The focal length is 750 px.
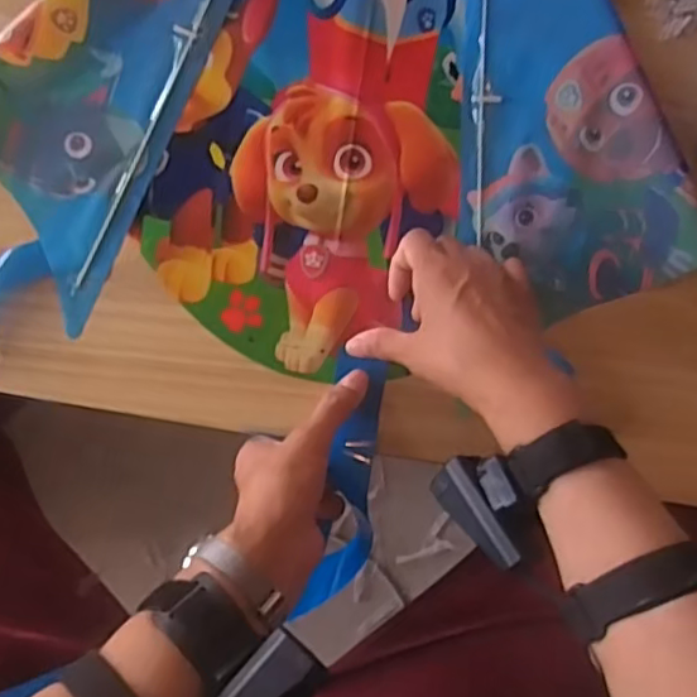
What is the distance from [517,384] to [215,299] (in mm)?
232

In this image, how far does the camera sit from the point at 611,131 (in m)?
0.52

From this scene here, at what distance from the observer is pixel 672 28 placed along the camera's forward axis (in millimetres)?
537

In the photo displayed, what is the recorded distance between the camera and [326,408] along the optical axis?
1.614 feet

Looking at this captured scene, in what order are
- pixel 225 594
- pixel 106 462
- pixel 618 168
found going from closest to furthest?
1. pixel 225 594
2. pixel 618 168
3. pixel 106 462

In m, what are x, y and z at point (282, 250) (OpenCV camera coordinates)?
(-0.046, -0.069, 0.532)

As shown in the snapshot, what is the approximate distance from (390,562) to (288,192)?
66.7 centimetres

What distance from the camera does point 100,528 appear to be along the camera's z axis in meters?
1.10

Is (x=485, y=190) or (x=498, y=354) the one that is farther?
(x=485, y=190)

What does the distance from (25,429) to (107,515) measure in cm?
16.8

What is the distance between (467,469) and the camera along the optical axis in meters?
0.41

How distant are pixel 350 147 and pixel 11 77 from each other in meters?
0.24

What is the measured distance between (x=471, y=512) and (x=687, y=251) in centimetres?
25.5

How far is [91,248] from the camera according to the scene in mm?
538

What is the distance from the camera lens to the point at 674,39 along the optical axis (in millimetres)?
536

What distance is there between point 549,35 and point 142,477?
2.771 ft

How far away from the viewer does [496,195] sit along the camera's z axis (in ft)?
1.74

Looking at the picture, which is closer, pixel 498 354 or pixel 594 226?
pixel 498 354

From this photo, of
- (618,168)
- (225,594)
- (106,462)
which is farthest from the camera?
(106,462)

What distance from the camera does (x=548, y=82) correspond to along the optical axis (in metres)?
0.53

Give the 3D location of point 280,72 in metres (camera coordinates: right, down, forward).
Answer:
(-0.047, -0.197, 0.544)

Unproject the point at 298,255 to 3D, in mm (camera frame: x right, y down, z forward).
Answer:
(-34, -65, 531)
